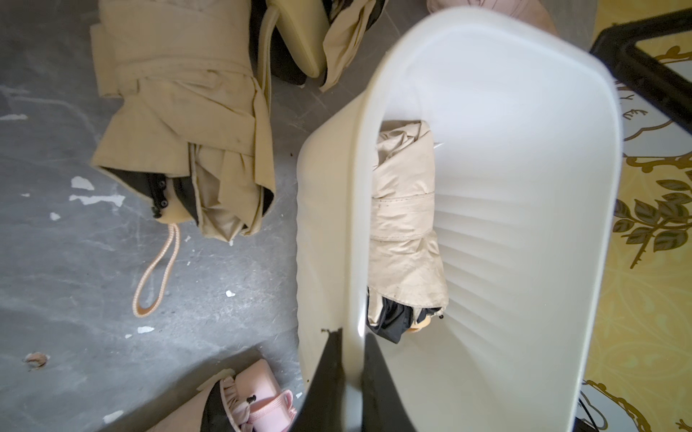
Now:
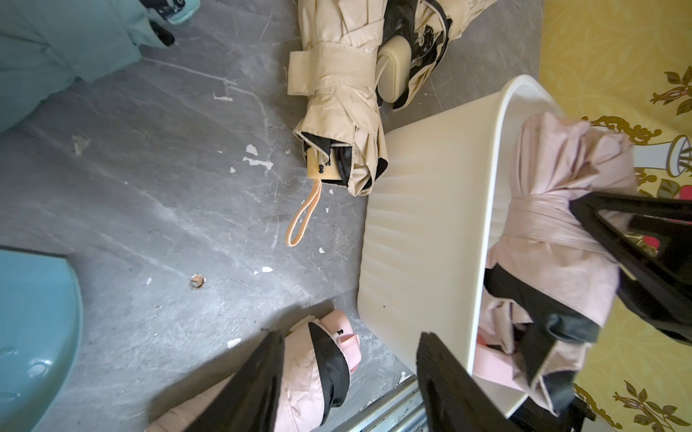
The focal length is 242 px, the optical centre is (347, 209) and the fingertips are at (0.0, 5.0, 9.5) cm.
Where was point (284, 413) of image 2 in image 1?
out of view
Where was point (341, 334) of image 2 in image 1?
[254, 402]
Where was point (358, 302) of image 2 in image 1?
[299, 342]
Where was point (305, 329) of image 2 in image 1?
[202, 399]
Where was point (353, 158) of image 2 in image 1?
[198, 193]
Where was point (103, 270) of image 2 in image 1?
out of view
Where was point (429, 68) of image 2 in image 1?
[357, 13]
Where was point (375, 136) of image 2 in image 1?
[243, 150]
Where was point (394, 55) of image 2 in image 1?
[282, 2]
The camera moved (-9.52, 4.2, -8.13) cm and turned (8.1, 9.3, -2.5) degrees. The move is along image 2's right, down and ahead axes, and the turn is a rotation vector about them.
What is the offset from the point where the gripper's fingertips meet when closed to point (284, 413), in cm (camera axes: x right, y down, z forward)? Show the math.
Match in image 1: out of view, so can't triangulate
Depth ≈ 17.4 cm
Right of the camera ≈ -4.6 cm
Down from the camera ≈ 13.8 cm
Offset = (right, down, depth) - fingertips = (-4.6, 13.8, 17.4) - (0.0, 5.0, 9.5) = (-4.6, 8.8, 7.9) cm
Between the fingers? no
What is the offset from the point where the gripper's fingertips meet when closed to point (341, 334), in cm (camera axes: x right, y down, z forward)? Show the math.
Match in image 1: (254, 402)
Lens distortion: small
Without the rotation = (254, 402) rotated by (-8.1, -9.3, 2.5) degrees = (175, 482)
Shift in x = 175 - 341 = -166 px
Pixels from centre = 175 - 347 = -172 px
Depth = (focal length × move right - pixels from centre × move ahead) / shift = (242 × (-9.52) - (-172) × (-8.13)) / (-166) = (-2303.84 - 1398.36) / (-166) = -3702.2 / (-166) = 22.3 cm
Right of the camera ≈ -0.5 cm
Down from the camera ≈ 10.9 cm
Offset = (right, down, depth) - fingertips = (-0.5, 10.9, 22.3) - (0.0, 5.0, 9.5) = (-0.5, 5.9, 12.8) cm
Between the fingers? no
